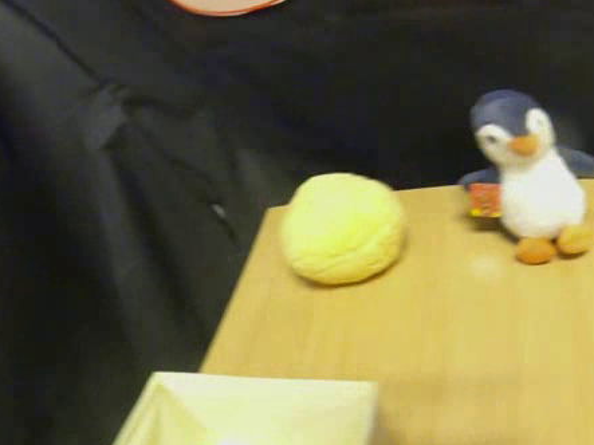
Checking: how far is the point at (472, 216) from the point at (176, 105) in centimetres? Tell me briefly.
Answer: Close to 65.6 cm.
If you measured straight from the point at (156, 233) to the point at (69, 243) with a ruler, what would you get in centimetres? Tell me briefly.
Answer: 23.8 cm
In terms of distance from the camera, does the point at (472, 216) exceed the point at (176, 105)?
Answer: No
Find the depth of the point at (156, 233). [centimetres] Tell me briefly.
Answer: Looks like 101.4 cm.
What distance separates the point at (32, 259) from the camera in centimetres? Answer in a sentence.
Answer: That's 69.1 cm.
